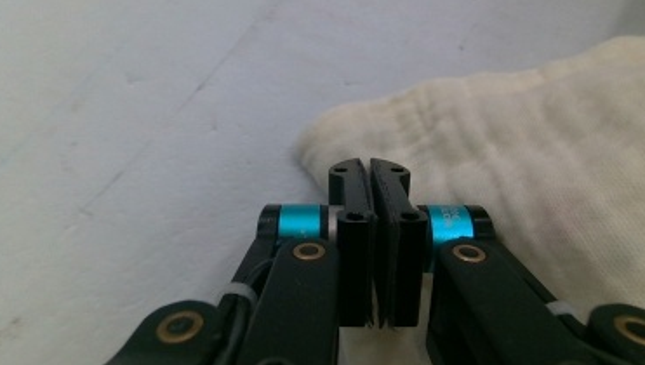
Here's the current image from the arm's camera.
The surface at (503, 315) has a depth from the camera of 2 inches.
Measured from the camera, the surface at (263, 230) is 3 inches away.
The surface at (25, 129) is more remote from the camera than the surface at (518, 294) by 3 inches.
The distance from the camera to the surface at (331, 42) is 5 inches.
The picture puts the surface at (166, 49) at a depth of 5 inches.
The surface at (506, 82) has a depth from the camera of 4 inches.
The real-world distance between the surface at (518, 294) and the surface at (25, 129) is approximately 6 inches.
